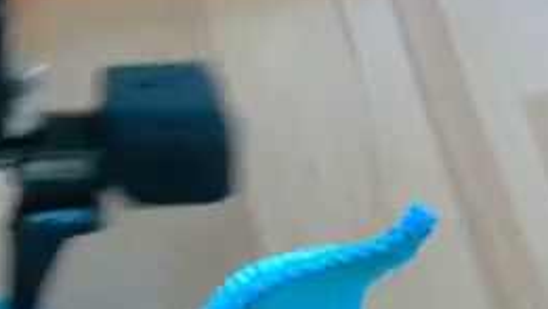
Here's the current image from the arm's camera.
Is the distance from the camera to the surface at <9, 160> smaller than the distance from the camera to the surface at <341, 179>?
A) No B) Yes
-> B) Yes
If I'm looking through this camera, how far away is the surface at <148, 146>?
A) 18.6 cm B) 5.2 cm C) 9.9 cm
-> A) 18.6 cm
Does the surface at <490, 34> fall at a range of less than 60 cm from the camera?
A) Yes B) No
-> A) Yes
What distance is the surface at <513, 211> from the camera at?
A) 10.3 cm B) 33.3 cm C) 18.6 cm
-> B) 33.3 cm
From this vantage point, how far off is the surface at <187, 246>?
A) 18.6 cm B) 30.8 cm C) 11.3 cm
-> B) 30.8 cm
How far is the surface at <404, 158> from where the picture was taken?
A) 61.0 cm B) 199.3 cm C) 110.3 cm D) 33.7 cm
-> D) 33.7 cm
